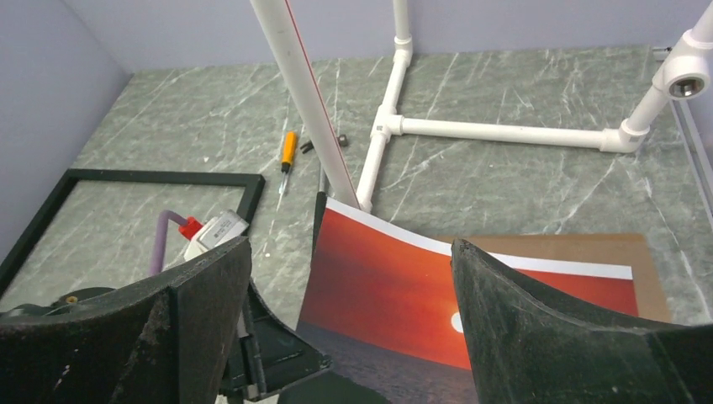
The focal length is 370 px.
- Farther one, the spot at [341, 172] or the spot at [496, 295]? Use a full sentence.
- Looking at the spot at [341, 172] and the spot at [496, 295], the one further back is the spot at [341, 172].
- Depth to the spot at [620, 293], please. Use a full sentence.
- The spot at [620, 293] appears at a camera distance of 42.9 cm.
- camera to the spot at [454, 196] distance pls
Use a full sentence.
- The range from the camera to the spot at [454, 196] is 54.6 cm.
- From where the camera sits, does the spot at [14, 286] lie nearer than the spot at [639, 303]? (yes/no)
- No.
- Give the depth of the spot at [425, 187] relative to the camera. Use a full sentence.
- From where the picture was taken, the spot at [425, 187] is about 56.5 cm away.
